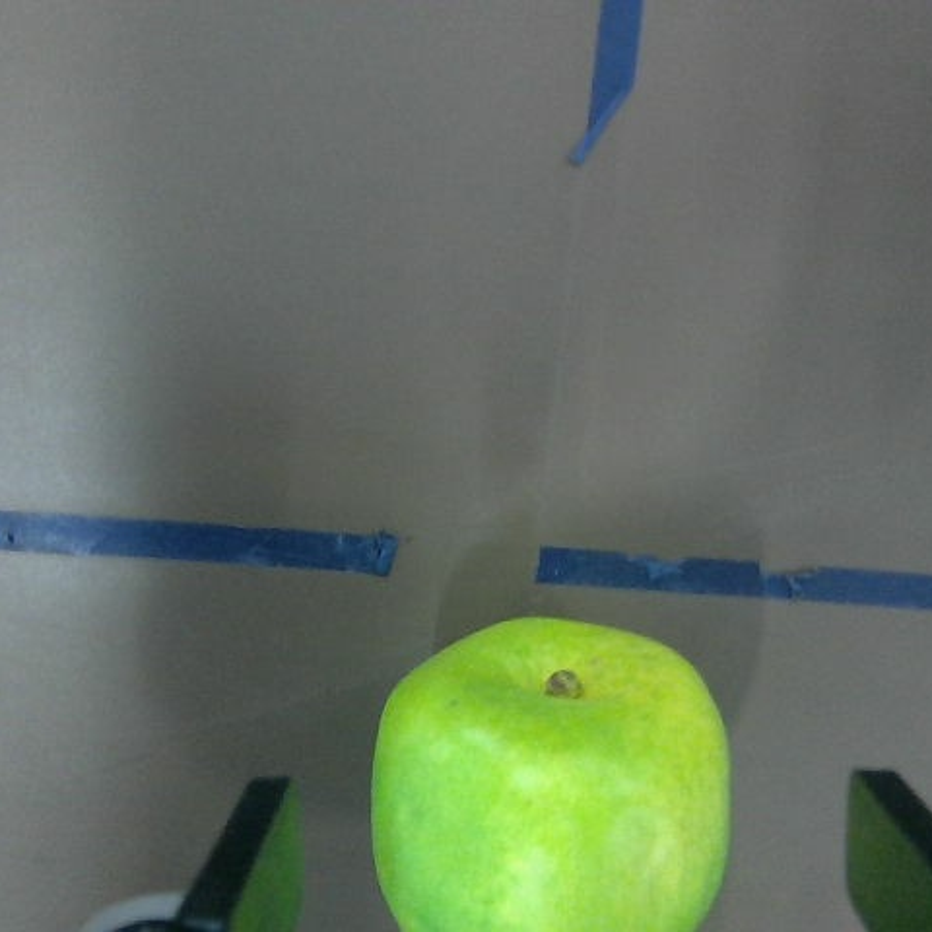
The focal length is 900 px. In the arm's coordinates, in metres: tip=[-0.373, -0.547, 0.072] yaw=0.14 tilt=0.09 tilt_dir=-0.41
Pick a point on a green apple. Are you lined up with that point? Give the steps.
Green apple: at (550, 787)
Going straight down, the gripper lands at: (557, 761)
Offset right in the image ≈ -0.002 m
Offset up in the image ≈ -0.005 m
Image right, in the arm's axes = (cos(yaw), sin(yaw)) = (cos(0.14), sin(0.14)) = (0.990, 0.140)
Image up, in the arm's axes = (-sin(yaw), cos(yaw)) = (-0.140, 0.990)
Move = offset right × image right + offset up × image up = -0.002 × (0.990, 0.140) + (-0.005) × (-0.140, 0.990) = (-0.001, -0.005) m
Target = tip + move = (-0.373, -0.547) + (-0.001, -0.005) = (-0.374, -0.552) m
Distance to move = √((-0.001)² + (-0.005)²) = 0.005 m
Lined up (within 0.02 m)? 0.005 < 0.02, so yes
